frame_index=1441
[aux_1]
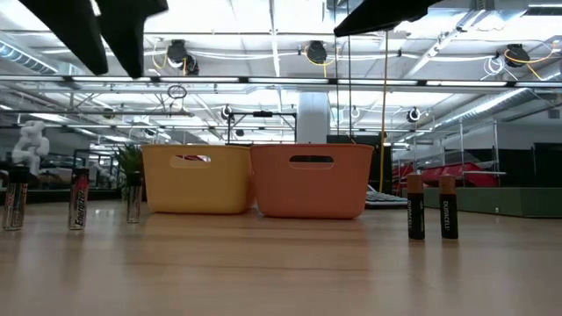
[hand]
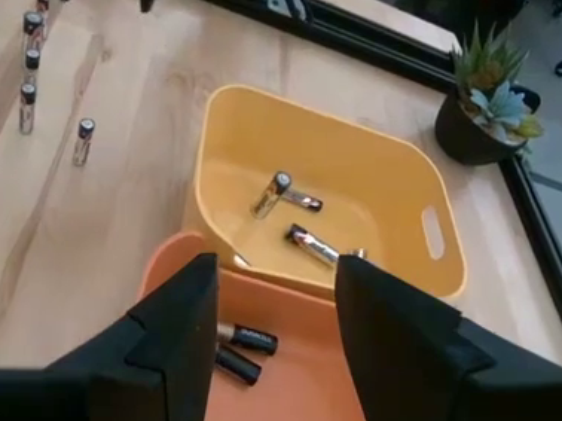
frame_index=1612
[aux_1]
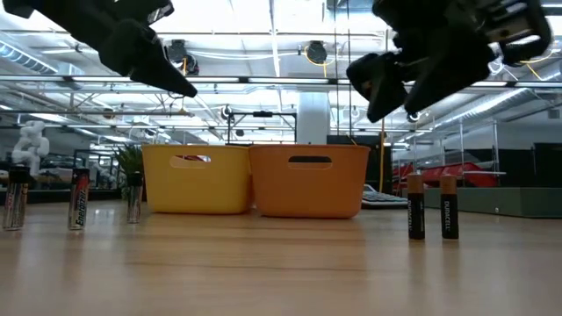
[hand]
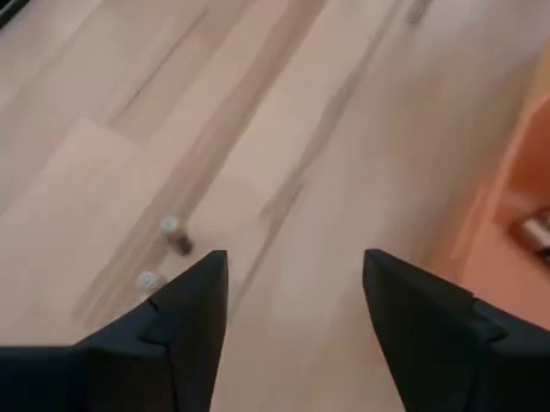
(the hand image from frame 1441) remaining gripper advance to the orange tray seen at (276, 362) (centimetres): 16.3
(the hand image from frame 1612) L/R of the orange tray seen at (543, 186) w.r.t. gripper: right
